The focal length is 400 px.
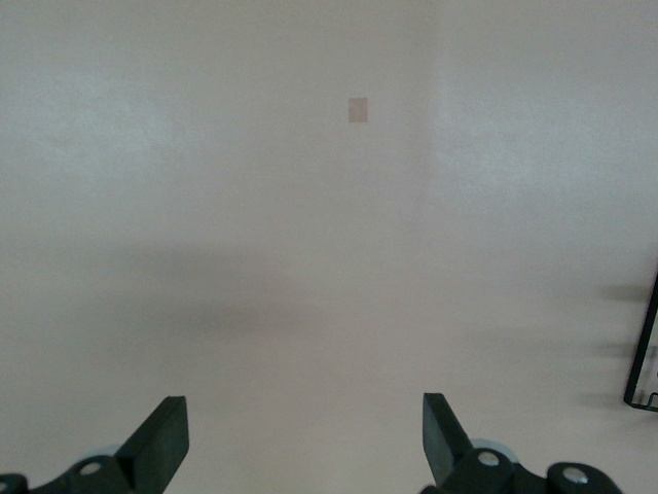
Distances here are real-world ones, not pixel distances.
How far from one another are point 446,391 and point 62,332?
1.766 ft

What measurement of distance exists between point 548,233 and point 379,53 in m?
0.312

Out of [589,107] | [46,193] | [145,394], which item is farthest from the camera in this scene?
[145,394]

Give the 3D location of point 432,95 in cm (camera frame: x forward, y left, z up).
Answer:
(48.9, -12.3, 19.3)

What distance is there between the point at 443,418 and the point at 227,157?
45.1cm

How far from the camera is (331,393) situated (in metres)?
0.550

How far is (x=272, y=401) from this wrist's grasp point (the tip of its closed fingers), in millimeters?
424

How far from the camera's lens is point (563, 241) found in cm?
51.2

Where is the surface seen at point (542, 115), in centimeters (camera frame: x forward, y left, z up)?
(49.0, -26.0, 16.8)

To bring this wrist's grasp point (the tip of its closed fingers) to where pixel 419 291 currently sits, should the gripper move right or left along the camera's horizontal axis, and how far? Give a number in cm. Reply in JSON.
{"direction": "right", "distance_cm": 12.6}

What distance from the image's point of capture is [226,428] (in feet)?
1.846

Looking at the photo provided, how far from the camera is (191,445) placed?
56.8 centimetres

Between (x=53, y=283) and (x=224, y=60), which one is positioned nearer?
(x=224, y=60)

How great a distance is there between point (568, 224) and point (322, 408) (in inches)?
16.05

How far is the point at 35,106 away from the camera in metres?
0.505

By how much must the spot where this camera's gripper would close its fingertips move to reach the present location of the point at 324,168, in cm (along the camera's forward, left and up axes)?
(34.2, 0.0, 16.8)

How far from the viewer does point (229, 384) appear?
553 millimetres

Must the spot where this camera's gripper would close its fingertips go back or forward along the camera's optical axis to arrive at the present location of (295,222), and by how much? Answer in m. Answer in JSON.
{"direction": "forward", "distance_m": 0.353}

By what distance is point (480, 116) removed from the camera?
492 mm

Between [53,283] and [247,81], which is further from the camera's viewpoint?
[53,283]

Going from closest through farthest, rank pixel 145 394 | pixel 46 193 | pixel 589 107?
pixel 589 107, pixel 46 193, pixel 145 394

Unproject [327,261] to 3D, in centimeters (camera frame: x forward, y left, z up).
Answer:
(52.4, 0.6, -1.4)

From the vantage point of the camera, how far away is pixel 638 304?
0.521 metres

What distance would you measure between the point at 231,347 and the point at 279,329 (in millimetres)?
71

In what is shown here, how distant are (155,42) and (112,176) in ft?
0.579

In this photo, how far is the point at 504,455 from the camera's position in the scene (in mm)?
106
